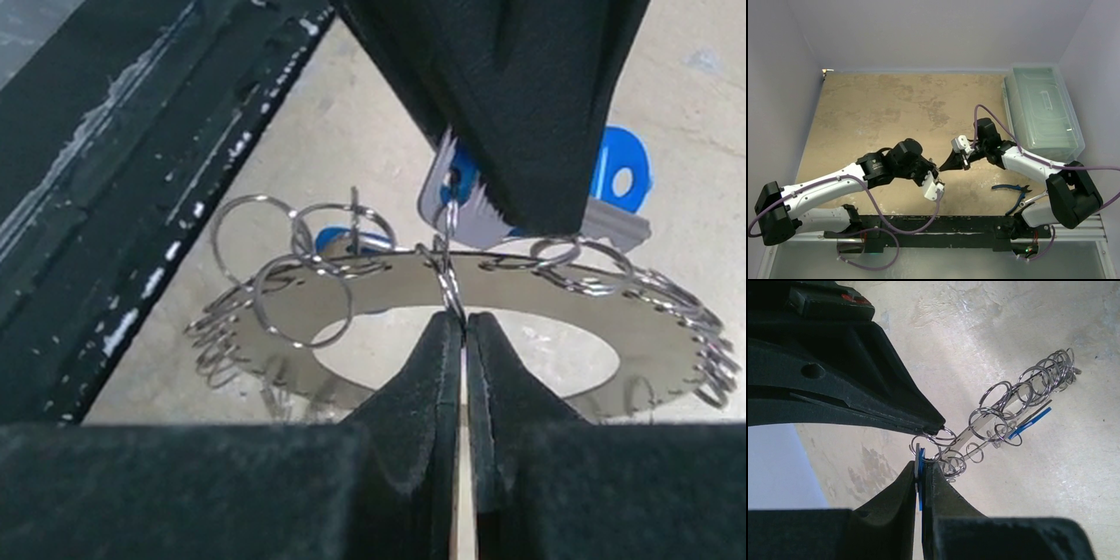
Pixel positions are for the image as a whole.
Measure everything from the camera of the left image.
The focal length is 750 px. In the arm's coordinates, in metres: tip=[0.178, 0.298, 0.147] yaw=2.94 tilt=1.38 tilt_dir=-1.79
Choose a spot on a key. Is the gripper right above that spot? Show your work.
Key: pixel (618, 170)
Spot straight below the gripper: (465, 311)
Gap right in the picture ≈ 0.028 m
Gap up in the picture ≈ 0.023 m
Picture right, in the arm's axes = (cos(yaw), sin(yaw)) = (cos(2.94), sin(2.94)) = (-0.980, 0.200)
Picture up, in the arm's axes = (-sin(yaw), cos(yaw)) = (-0.200, -0.980)
Move = gap right × picture right + gap up × picture up = 0.028 × (-0.980, 0.200) + 0.023 × (-0.200, -0.980) = (-0.032, -0.017) m
New position = tip + move = (0.178, 0.298) + (-0.032, -0.017) = (0.146, 0.281) m
Length of the move = √((-0.032)² + (-0.017)²) = 0.036 m
Lined up (within 0.02 m)? 0.036 ≥ 0.02, so no
